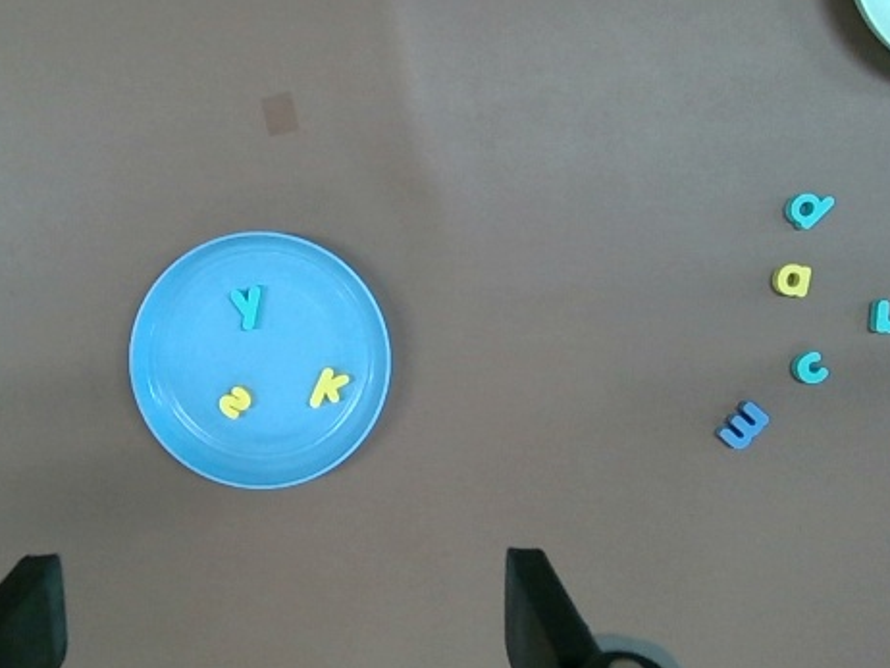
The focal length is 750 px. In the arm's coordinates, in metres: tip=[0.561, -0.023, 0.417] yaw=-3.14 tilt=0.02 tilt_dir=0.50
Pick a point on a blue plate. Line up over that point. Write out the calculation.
Blue plate: at (301, 314)
Spot straight below the gripper: (330, 312)
Error right in the image ≈ -0.022 m
Error up in the image ≈ -0.002 m
Image right, in the arm's axes = (cos(yaw), sin(yaw)) = (cos(-3.14), sin(-3.14)) = (-1.000, -0.002)
Image up, in the arm's axes = (-sin(yaw), cos(yaw)) = (0.002, -1.000)
Move = error right * image right + error up * image up = -0.022 * (-1.000, -0.002) + (-0.002) * (0.002, -1.000) = (0.022, 0.002) m
New position = tip + move = (0.561, -0.023) + (0.022, 0.002) = (0.583, -0.021) m
Length of the move = sqrt(0.022^2 + 0.002^2) = 0.022 m
Lined up before the move (within 0.02 m)? 0.022 >= 0.02, so no
